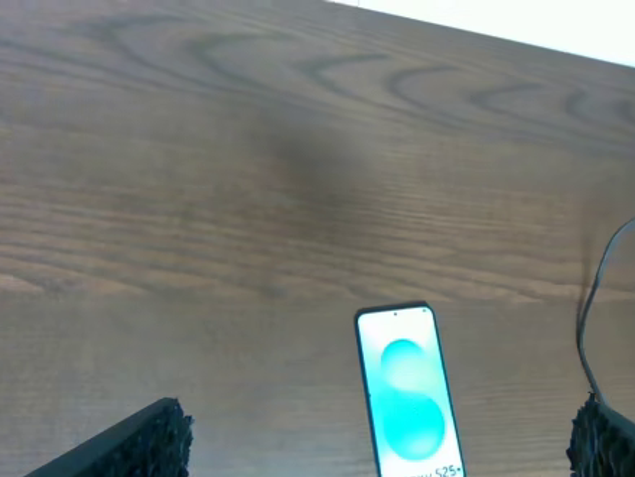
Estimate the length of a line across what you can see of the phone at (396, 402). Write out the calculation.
Physical size ≈ 7.5 cm
Edge pixels: (368, 407), (449, 393)
Size in the image = √((449 - 368)² + (407 - 393)²) = 82 px
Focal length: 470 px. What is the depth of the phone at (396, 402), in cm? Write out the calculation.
Depth = focal length × physical size / size in the image = 470 × 7.5 / 82 = 43.0 cm
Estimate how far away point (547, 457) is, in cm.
43.6
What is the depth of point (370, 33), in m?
0.54
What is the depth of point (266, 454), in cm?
36.4
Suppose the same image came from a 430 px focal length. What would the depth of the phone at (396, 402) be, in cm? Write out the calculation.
Depth = focal length × physical size / size in the image = 430 × 7.5 / 82 = 39.3 cm
